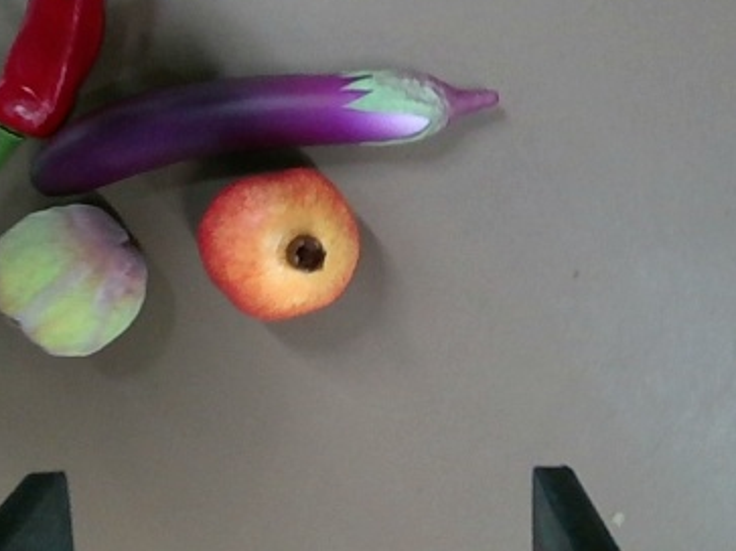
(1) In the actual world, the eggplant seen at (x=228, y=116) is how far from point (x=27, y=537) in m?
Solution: 0.281
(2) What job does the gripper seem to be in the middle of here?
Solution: It seems to be getting ready to pick up one of the pieces of produce, though it isn't holding anything yet.
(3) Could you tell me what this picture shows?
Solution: Looking down past two dark gripper tips, you can see a long purple eggplant, a red and yellow pomegranate, a pale green and purplish round item, and part of a shiny red pepper on a plain grayish-brown surface.
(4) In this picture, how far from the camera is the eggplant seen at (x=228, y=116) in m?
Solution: 0.386
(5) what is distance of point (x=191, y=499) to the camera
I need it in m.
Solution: 0.445
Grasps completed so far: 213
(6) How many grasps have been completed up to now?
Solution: So far, 213 grasps have been completed.
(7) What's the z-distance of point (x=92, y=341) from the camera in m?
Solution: 0.388
